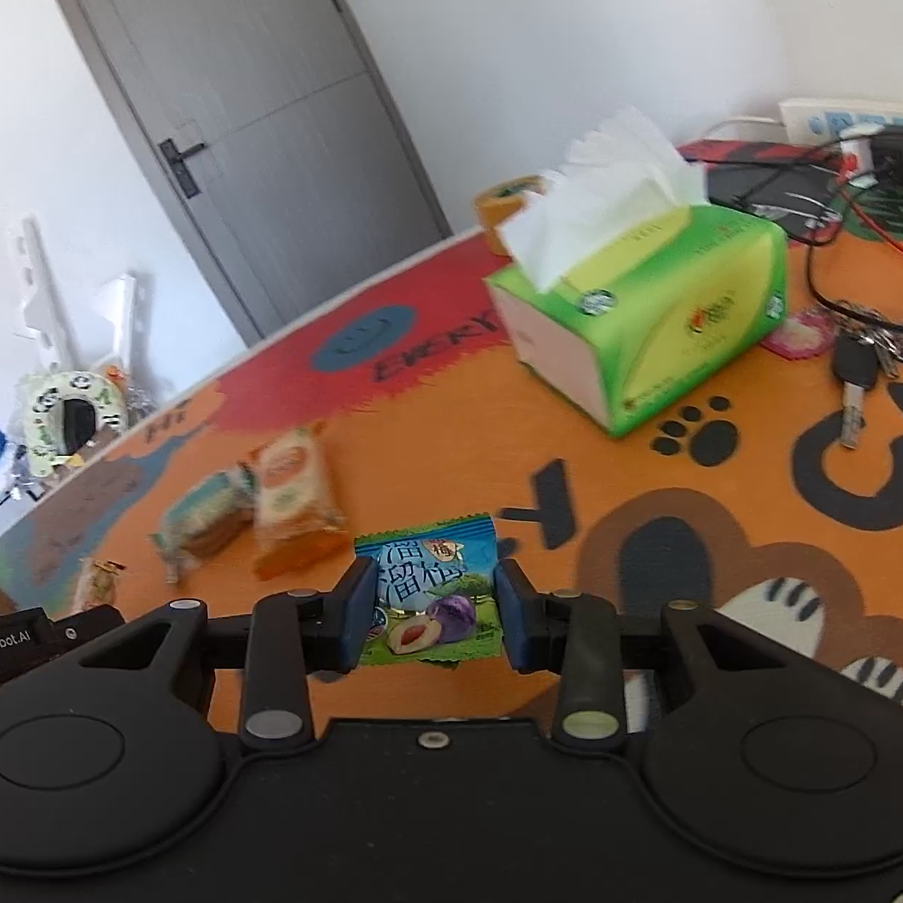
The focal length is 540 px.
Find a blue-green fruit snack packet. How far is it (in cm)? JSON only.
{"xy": [436, 611], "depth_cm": 12.9}
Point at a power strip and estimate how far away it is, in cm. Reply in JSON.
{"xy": [808, 120], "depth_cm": 37.0}
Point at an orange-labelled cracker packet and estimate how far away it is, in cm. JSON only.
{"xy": [300, 526], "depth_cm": 24.2}
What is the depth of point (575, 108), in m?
0.816
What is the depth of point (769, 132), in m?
0.459
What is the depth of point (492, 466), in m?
0.252
